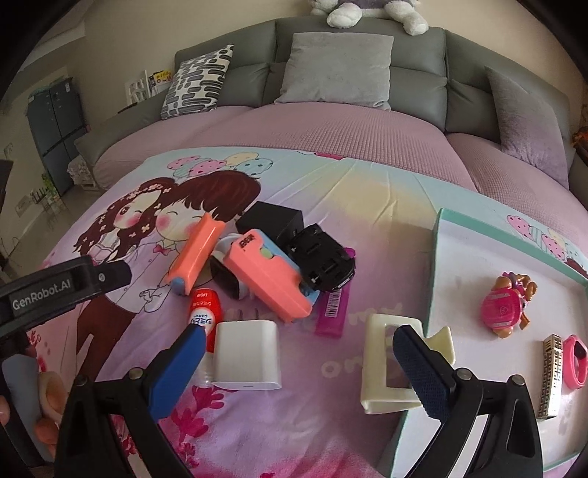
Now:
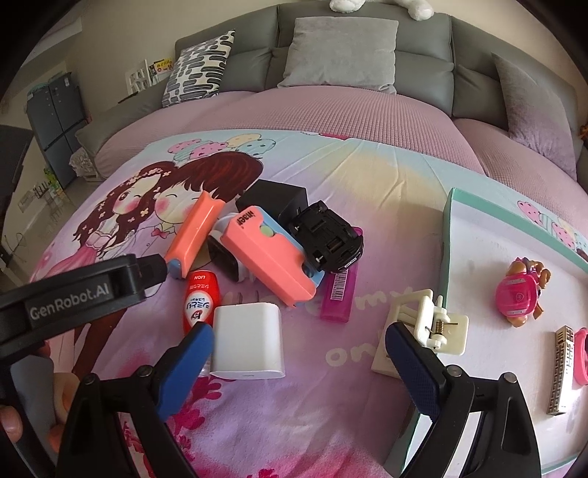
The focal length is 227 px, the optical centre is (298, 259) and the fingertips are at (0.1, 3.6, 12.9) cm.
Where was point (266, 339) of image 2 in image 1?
[264, 353]
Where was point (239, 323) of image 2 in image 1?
[239, 338]
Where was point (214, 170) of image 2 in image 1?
[213, 189]
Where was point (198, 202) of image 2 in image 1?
[201, 223]
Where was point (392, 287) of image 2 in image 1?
[383, 303]
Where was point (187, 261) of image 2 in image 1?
[191, 279]
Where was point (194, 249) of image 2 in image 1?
[197, 268]
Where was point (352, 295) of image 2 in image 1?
[345, 312]
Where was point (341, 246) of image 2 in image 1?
[335, 267]
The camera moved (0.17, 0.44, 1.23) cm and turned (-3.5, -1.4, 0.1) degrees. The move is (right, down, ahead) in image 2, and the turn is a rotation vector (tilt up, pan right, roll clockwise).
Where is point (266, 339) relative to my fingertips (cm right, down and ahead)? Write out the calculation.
In image 1: (264, 353)
Lens distortion: small
Without the rotation = (264, 353) rotated by (3.5, 1.4, -0.1) degrees = (271, 337)
Parallax in x = 271 − 266 = 5 px, too small to triangulate
Depth ≈ 11.7 cm
Right of the camera ≈ -1.7 cm
Down from the camera ≈ 4.3 cm
From the fingertips = (right, down, depth) − fingertips = (-1.7, 4.3, 11.7) − (0.1, 3.6, 12.9) = (-1.8, 0.7, -1.2) cm
Between the fingers? yes
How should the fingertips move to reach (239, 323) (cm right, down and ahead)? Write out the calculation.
In image 1: (239, 338)
Lens distortion: small
Without the rotation = (239, 338) rotated by (3.5, 1.4, -0.1) degrees = (246, 322)
Parallax in x = 246 − 239 = 7 px, too small to triangulate
Depth ≈ 12.3 cm
Right of the camera ≈ -3.3 cm
Down from the camera ≈ 3.6 cm
From the fingertips = (right, down, depth) − fingertips = (-3.3, 3.6, 12.3) − (0.1, 3.6, 12.9) = (-3.4, 0.0, -0.6) cm
Between the fingers? maybe
